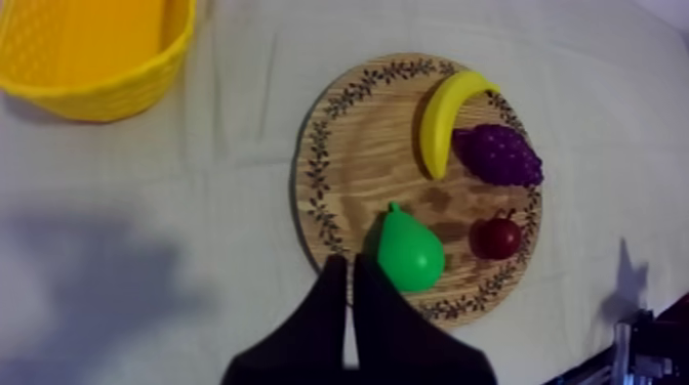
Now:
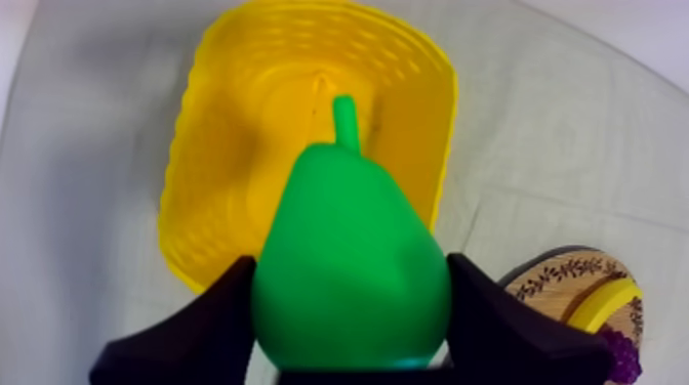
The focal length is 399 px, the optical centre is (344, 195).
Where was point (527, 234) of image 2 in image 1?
[337, 52]
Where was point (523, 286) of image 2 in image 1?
[347, 91]
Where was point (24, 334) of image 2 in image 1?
out of view
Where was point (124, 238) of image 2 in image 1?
out of view
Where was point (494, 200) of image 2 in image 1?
[293, 30]
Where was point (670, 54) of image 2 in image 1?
out of view
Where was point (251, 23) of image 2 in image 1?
out of view
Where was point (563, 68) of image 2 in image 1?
out of view
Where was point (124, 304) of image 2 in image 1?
out of view
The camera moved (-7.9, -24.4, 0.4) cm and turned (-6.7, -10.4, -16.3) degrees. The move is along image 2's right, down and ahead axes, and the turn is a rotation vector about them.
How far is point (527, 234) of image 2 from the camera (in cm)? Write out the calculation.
Same point in image 1: (337, 52)
Lens distortion: too large to triangulate
Estimated depth ≈ 40.6 cm
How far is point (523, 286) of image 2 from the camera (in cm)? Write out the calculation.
Same point in image 1: (347, 91)
Lens distortion: too large to triangulate
Estimated depth ≈ 39.4 cm
